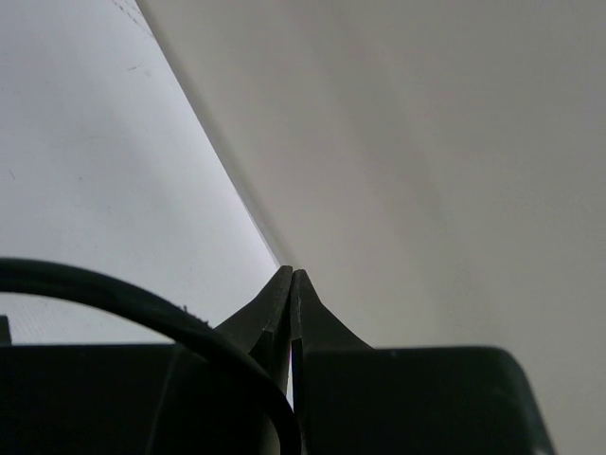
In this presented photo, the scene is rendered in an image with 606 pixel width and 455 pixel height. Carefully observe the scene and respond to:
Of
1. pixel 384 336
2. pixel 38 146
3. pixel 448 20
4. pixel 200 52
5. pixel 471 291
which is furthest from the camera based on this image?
pixel 384 336

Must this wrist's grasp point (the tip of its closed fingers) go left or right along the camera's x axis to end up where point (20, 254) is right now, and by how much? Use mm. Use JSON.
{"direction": "left", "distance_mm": 283}

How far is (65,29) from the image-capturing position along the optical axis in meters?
0.47

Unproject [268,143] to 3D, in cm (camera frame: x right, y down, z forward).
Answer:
(-5.4, -12.9, 56.0)

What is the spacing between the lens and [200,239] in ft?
1.75

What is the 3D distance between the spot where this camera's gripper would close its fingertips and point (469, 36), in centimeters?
35.7

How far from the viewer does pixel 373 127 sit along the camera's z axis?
466 millimetres

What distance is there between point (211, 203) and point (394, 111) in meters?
0.29

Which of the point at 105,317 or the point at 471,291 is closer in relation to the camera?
the point at 105,317

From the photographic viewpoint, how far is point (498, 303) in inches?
19.03

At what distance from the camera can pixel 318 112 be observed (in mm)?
495

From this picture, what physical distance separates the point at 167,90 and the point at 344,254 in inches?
14.39

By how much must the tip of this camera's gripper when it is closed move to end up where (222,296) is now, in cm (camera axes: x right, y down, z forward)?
(-11.2, 7.5, 38.9)

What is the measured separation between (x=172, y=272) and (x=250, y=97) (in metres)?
0.27

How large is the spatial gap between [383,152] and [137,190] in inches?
12.65

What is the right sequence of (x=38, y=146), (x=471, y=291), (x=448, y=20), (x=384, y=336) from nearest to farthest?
(x=448, y=20), (x=38, y=146), (x=471, y=291), (x=384, y=336)

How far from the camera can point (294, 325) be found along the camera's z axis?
92 millimetres

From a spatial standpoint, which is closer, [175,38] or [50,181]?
[50,181]

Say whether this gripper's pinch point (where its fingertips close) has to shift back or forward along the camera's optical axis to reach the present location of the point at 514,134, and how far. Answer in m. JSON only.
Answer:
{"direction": "forward", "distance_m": 0.243}

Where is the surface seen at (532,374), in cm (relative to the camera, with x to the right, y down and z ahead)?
(30.9, 19.6, 50.2)

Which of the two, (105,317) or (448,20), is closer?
(448,20)

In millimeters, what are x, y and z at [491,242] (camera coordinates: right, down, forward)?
(228, 14, 453)

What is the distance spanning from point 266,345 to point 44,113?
1.578ft

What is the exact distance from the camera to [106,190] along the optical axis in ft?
1.49

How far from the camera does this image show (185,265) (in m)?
0.51

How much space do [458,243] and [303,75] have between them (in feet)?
0.96

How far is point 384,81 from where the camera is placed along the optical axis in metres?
0.43
